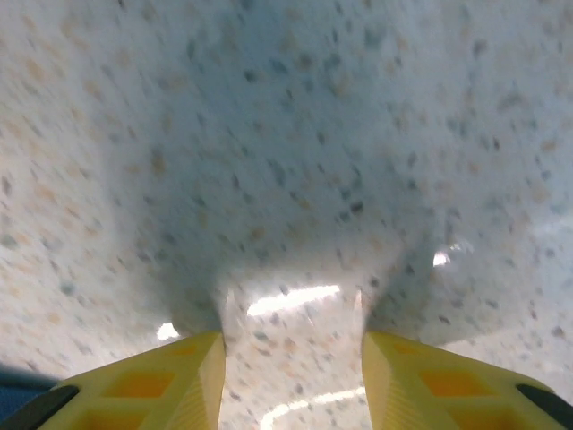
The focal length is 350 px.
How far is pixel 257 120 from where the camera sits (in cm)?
7.0

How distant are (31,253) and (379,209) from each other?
0.083 m

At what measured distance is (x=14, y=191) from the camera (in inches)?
3.04

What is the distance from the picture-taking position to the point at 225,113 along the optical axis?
0.069 meters

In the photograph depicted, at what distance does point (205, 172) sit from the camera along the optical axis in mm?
74

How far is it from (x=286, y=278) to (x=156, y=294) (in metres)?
0.033

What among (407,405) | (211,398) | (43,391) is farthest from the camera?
(43,391)

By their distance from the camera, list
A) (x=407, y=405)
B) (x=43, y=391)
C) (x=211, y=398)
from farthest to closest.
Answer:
(x=43, y=391) → (x=211, y=398) → (x=407, y=405)

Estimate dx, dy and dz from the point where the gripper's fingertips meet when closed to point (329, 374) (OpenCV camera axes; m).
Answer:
(0.010, 0.009, 0.005)

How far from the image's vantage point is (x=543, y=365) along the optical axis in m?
0.094

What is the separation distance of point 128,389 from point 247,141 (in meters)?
0.056

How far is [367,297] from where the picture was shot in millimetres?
87

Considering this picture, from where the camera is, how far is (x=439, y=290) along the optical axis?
8.5 centimetres

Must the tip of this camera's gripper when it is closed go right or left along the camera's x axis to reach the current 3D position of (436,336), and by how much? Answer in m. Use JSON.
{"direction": "right", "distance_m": 0.038}

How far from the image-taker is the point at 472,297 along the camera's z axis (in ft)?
0.282

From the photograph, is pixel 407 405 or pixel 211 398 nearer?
pixel 407 405

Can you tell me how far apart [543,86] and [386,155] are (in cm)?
3.1

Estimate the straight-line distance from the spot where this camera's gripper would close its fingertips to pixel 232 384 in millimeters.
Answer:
23

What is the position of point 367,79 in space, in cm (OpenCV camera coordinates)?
(1.5, -2.6, 6.6)

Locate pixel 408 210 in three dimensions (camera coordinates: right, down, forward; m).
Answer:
(0.027, -0.002, 0.077)

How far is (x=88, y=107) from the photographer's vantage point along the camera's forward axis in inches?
2.73

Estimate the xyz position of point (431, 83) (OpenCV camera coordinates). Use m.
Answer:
(0.027, -0.026, 0.066)

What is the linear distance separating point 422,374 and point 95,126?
83mm

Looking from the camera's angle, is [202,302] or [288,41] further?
[202,302]

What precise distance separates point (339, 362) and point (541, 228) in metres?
0.059

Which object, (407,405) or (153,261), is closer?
(407,405)
